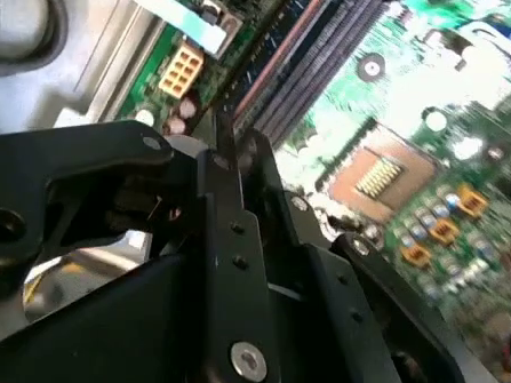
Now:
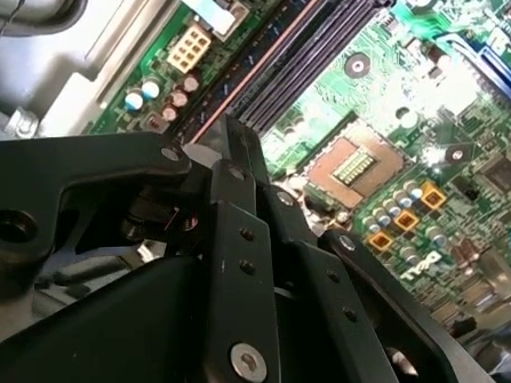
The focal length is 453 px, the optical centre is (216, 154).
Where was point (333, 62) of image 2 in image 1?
[343, 67]
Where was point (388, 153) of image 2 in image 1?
[416, 160]
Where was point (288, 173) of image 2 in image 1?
[307, 191]
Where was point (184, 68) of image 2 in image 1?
[178, 92]
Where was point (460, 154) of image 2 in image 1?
[499, 153]
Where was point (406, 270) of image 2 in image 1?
[448, 281]
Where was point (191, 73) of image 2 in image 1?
[187, 97]
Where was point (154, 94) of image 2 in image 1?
[150, 122]
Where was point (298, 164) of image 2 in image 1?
[317, 180]
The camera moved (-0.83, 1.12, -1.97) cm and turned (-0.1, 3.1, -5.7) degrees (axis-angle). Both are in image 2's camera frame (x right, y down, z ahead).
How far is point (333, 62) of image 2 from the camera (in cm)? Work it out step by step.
Match in image 1: (343, 67)
Lens distortion: small
Without the rotation = (343, 67) rotated by (0.1, -3.1, 5.7) degrees = (325, 79)
Disparity in y = 79 - 62 = 17 px
Pixels from centre = 79 - 154 = -75 px
Depth = (focal length * move down - pixels from centre * move ahead) / disparity = (453 * 1.12 - (-75) * (-1.97)) / 17 = (507.36 - 147.75) / 17 = 359.61 / 17 = 21.2 cm
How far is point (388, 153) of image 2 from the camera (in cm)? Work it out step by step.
Match in image 1: (416, 160)
Lens distortion: small
Without the rotation = (416, 160) rotated by (0.1, -3.1, 5.7) degrees = (386, 177)
Disparity in y = 177 - 153 = 24 px
Pixels from centre = 177 - 154 = 23 px
Depth = (focal length * move down - pixels from centre * move ahead) / disparity = (453 * 1.12 - 23 * (-1.97)) / 24 = (507.36 - (-45.31)) / 24 = 552.67 / 24 = 23.0 cm
